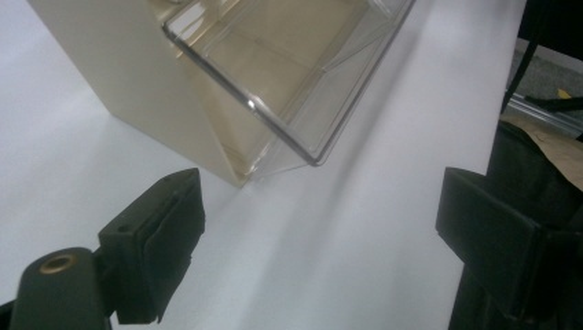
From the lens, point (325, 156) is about 154 millimetres away.
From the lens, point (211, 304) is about 186 millimetres away.
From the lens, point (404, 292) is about 203 millimetres away.
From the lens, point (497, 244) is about 68 millimetres away.
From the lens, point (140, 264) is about 63 millimetres away.
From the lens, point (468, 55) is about 320 millimetres away.
